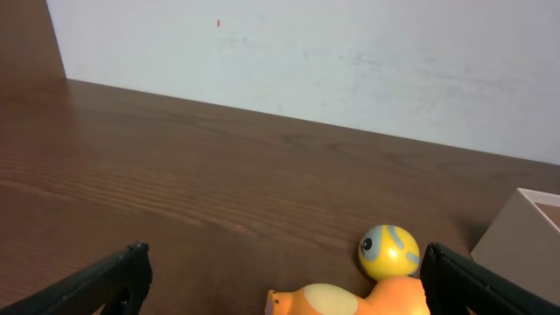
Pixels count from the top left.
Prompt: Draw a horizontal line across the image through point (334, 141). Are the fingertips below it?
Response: yes

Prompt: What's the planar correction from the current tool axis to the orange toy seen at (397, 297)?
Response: 88 mm to the right, 116 mm down

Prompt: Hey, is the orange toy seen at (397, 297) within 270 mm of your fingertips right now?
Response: yes

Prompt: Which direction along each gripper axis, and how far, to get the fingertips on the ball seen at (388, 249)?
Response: 99 mm to the right, 120 mm down, 129 mm forward

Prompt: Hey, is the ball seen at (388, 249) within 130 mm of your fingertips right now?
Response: no

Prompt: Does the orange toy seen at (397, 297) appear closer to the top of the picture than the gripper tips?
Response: no

